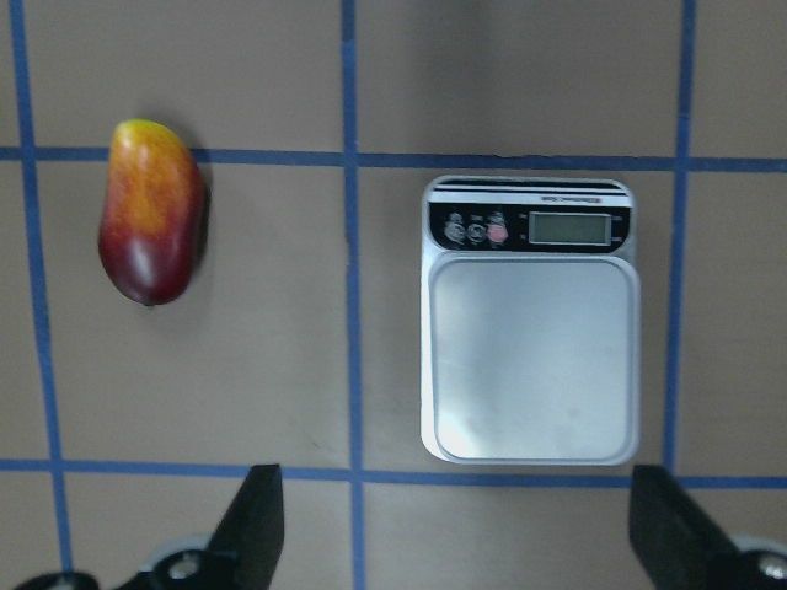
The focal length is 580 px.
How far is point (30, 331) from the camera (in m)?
0.44
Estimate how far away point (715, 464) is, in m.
0.46
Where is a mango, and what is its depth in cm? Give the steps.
Position in the image: (151, 226)
Edge pixels: (141, 303), (164, 126)
Size in pixels = √((164 − 141)² + (303 − 126)²) = 178 px
True size ≈ 12.5 cm
Depth = focal length × true size ÷ size in pixels = 580 × 12.5 ÷ 178 = 40.7 cm
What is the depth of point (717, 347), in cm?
43.9
